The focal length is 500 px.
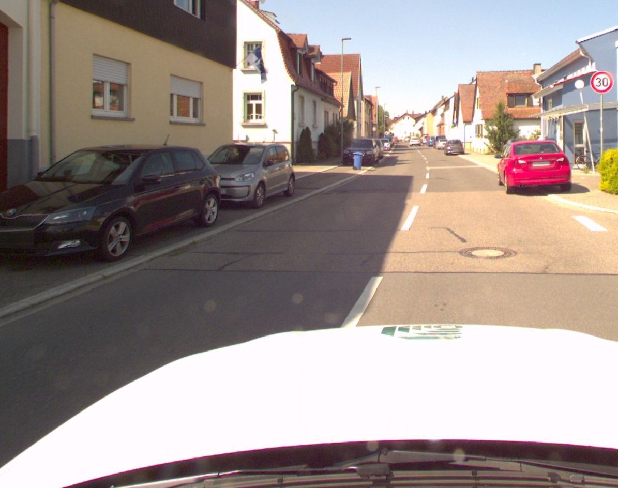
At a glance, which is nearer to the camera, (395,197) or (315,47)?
(395,197)

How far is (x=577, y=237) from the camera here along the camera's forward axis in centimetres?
723

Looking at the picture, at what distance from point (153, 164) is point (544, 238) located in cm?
613

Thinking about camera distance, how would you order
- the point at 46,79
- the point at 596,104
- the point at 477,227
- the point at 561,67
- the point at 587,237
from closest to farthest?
the point at 587,237, the point at 477,227, the point at 46,79, the point at 596,104, the point at 561,67

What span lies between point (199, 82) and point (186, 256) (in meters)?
10.6

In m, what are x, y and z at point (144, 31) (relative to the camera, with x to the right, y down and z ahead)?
(-4.08, -5.31, 13.04)

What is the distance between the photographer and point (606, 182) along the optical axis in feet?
37.7

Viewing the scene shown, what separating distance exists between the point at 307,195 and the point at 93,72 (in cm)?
607

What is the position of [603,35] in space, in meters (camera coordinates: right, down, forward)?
(13.20, -8.99, 19.25)

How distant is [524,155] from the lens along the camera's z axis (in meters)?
12.2

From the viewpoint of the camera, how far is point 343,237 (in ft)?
27.3

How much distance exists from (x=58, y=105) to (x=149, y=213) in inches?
168

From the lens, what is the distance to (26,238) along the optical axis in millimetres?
6914

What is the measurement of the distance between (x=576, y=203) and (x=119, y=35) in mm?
11184

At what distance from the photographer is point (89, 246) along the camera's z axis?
714 cm

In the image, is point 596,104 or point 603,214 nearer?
point 603,214

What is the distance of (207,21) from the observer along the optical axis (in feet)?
53.3

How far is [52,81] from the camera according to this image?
33.7 feet

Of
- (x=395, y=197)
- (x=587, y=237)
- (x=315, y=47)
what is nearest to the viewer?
(x=587, y=237)

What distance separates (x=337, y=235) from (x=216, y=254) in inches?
76.5

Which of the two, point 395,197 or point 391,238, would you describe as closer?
point 391,238

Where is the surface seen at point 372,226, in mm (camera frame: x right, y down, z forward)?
(1185, -296, 9114)

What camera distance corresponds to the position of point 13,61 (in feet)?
31.7
